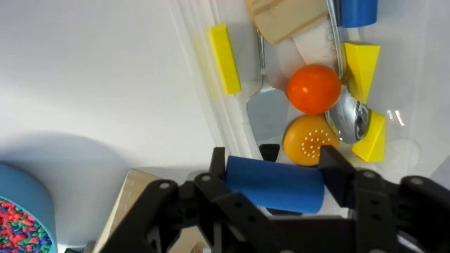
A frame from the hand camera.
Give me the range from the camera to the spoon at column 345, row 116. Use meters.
0.299 meters

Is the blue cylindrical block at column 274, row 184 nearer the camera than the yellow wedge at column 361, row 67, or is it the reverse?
the blue cylindrical block

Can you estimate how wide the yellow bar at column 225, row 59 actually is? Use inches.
0.7 inches

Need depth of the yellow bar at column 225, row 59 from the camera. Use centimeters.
25.5 centimeters

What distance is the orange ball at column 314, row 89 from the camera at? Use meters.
0.266 meters

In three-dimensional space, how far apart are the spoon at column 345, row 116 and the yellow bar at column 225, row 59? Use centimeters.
15.5 centimeters

